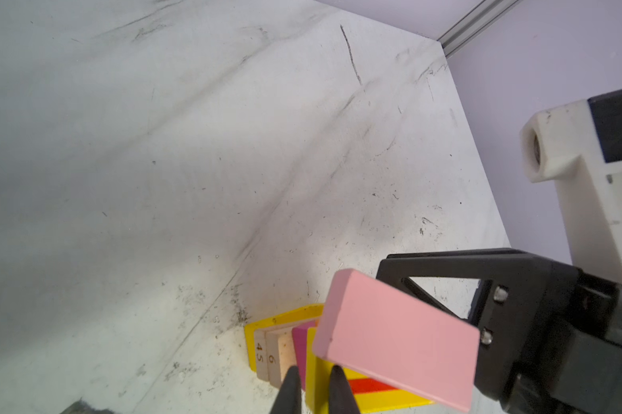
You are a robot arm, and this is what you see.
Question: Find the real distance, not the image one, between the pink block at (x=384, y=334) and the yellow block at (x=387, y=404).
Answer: 3.7 centimetres.

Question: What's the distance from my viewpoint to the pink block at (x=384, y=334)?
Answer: 9.1 centimetres.

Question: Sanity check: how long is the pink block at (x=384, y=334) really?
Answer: 6.0 centimetres.

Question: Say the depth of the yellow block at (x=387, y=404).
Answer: 10.8 centimetres.

